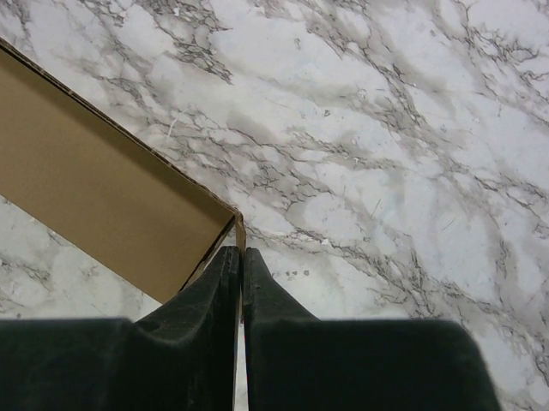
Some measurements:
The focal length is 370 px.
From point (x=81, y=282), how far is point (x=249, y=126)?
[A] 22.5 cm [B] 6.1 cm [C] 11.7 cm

[A]

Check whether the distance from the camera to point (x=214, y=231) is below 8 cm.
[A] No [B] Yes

[A]

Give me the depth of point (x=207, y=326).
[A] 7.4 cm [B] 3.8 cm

[A]

